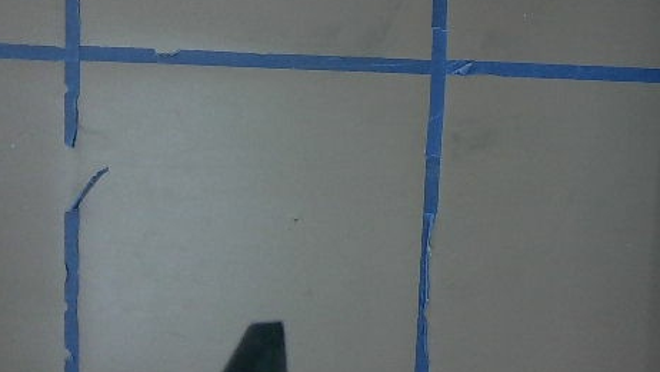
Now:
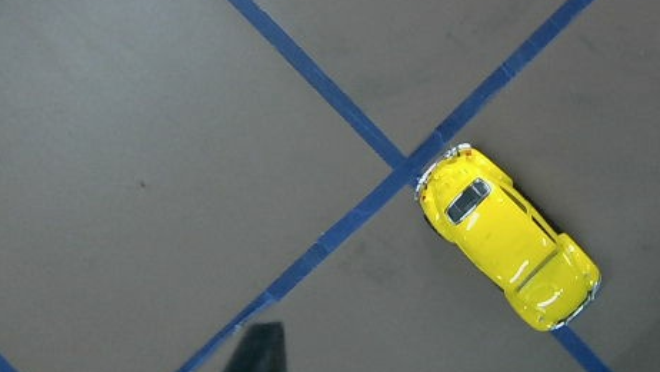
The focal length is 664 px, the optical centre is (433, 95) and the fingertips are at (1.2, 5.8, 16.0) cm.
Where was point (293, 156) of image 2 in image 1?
[365, 121]
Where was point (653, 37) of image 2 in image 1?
out of view
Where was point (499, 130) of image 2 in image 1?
out of view
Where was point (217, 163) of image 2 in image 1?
[326, 167]
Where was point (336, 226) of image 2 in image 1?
[429, 138]
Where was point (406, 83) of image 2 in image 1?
[389, 16]
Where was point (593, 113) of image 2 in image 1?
out of view
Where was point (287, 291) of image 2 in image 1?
[436, 202]
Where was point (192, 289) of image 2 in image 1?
[381, 253]
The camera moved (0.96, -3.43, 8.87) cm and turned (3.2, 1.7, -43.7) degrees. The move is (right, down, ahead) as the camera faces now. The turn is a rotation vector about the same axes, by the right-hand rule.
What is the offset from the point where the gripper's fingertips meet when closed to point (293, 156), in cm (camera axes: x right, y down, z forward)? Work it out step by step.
Match in image 1: (365, 121)
Lens distortion: small
With the camera's turn undone = (365, 121) rotated by (-3.2, -1.7, 43.7) degrees = (334, 93)
Shift in y = 93 - 156 = -63 px
Pixels from centre = 93 - 95 = -2 px
Depth = (focal length * move down - pixels from centre * move ahead) / shift = (664 * (-3.43) - (-2) * 8.87) / (-63) = (-2277.52 - (-17.74)) / (-63) = -2259.78 / (-63) = 35.9 cm
Right of the camera = (x - centre x) * depth / focal length = (293 - 433) * 35.9 / 664 = -7.6 cm
Down from the camera = (y - centre y) * depth / focal length = (156 - 95) * 35.9 / 664 = 3.3 cm
Offset = (right, down, depth) - fingertips = (-7.6, 3.3, 35.9) - (1.2, 5.8, 16.0) = (-8.8, -2.5, 19.9) cm
Between the fingers? no
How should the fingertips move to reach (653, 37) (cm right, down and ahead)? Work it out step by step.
Match in image 1: out of view, so can't triangulate
Estimated depth ~ 35.9 cm
Right of the camera = (x - centre x) * depth / focal length = (653 - 433) * 35.9 / 664 = 11.9 cm
Down from the camera = (y - centre y) * depth / focal length = (37 - 95) * 35.9 / 664 = -3.1 cm
Offset = (right, down, depth) - fingertips = (11.9, -3.1, 35.9) - (1.2, 5.8, 16.0) = (10.7, -8.9, 19.9) cm
Between the fingers? no
